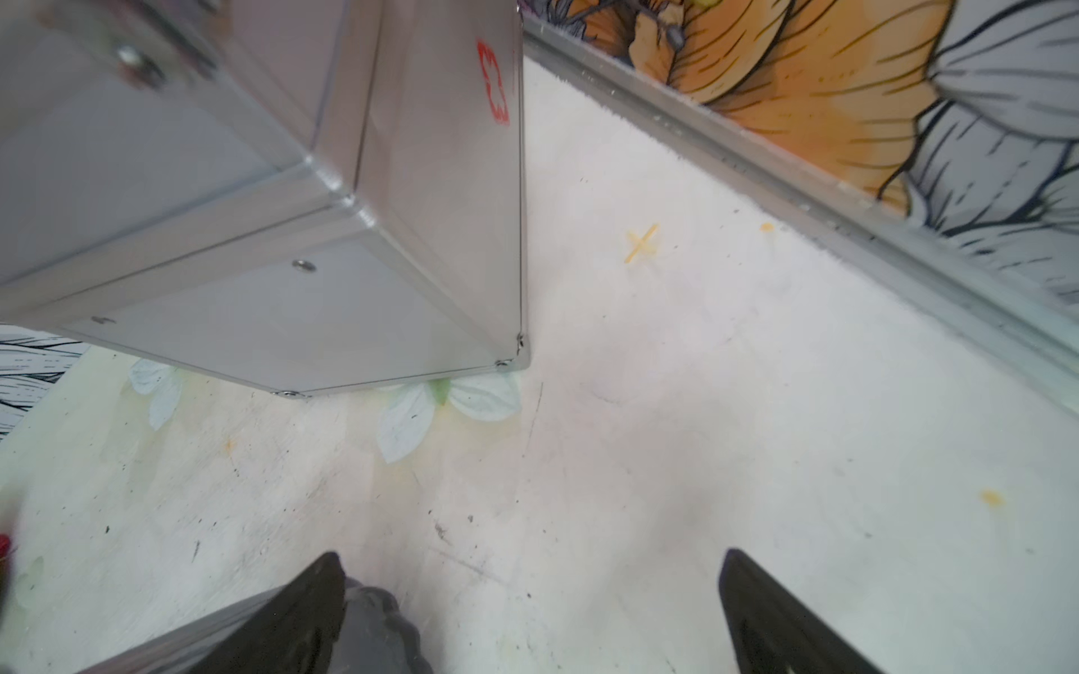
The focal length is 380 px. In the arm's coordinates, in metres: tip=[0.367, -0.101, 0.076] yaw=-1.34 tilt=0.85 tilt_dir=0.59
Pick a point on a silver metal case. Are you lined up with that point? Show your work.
Silver metal case: pixel (293, 204)
Going straight down, the gripper lands at: (593, 537)
Offset right in the image: about -0.035 m
Offset up in the image: about 0.072 m
Image right, in the arm's axes = (cos(yaw), sin(yaw)) = (cos(-1.34), sin(-1.34)) = (0.229, -0.973)
Image up, in the arm's axes = (-sin(yaw), cos(yaw)) = (0.973, 0.229)
Move = offset right * image right + offset up * image up = -0.035 * (0.229, -0.973) + 0.072 * (0.973, 0.229) = (0.062, 0.051) m
Target = tip + move = (0.367, -0.101) + (0.062, 0.051) = (0.429, -0.050) m
Distance to move = sqrt(0.062^2 + 0.051^2) = 0.080 m
Lined up (within 0.02 m)? 0.080 >= 0.02, so no
